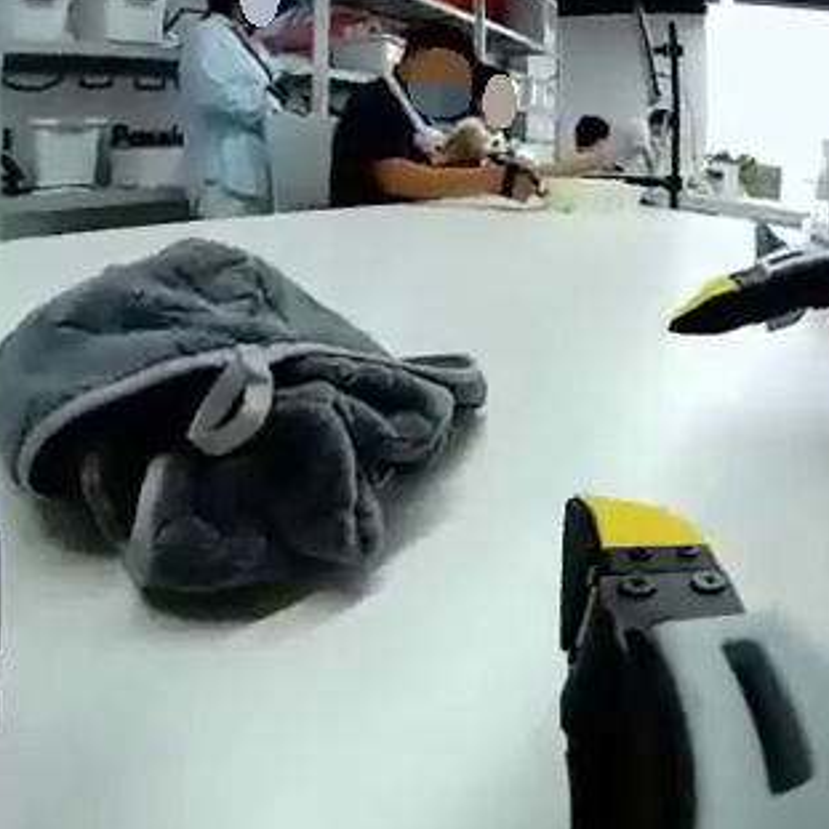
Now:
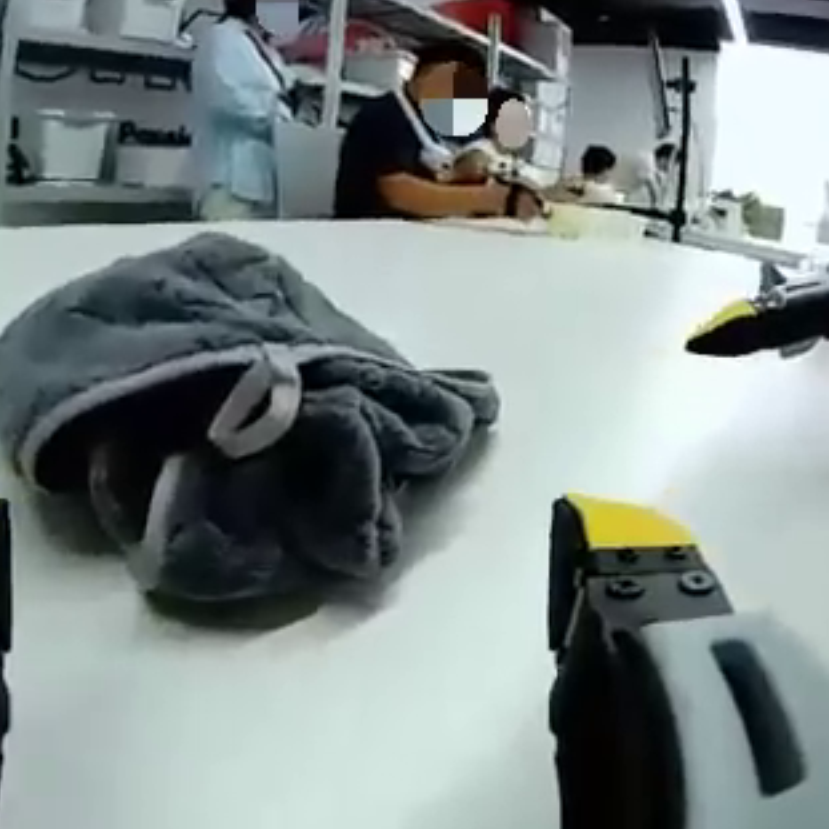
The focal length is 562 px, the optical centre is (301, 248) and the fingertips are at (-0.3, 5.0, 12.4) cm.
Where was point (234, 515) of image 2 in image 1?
[216, 509]
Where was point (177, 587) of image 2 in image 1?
[168, 581]
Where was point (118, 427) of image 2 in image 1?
[107, 432]
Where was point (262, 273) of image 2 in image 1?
[241, 274]
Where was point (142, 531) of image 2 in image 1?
[130, 528]
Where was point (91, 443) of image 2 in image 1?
[83, 449]
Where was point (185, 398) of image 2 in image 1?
[166, 401]
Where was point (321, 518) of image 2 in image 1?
[301, 509]
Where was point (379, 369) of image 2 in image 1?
[352, 363]
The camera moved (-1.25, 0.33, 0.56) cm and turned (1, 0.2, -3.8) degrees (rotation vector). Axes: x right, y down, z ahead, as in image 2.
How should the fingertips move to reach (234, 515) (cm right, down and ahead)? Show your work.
Same point in image 1: (216, 509)
Lens distortion: too large to triangulate
Estimated depth ≈ 15.3 cm
Right of the camera ≈ -2.0 cm
Down from the camera ≈ 7.9 cm
From the fingertips = (right, down, depth) − fingertips = (-2.0, 7.9, 15.3) − (-0.3, 5.0, 12.4) = (-1.7, 2.9, 2.9) cm
Between the fingers? no
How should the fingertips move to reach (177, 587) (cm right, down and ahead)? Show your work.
Same point in image 1: (168, 581)
Lens distortion: too large to triangulate
Estimated depth ≈ 14.2 cm
Right of the camera ≈ -3.7 cm
Down from the camera ≈ 10.1 cm
From the fingertips = (right, down, depth) − fingertips = (-3.7, 10.1, 14.2) − (-0.3, 5.0, 12.4) = (-3.4, 5.1, 1.8) cm
Between the fingers? no
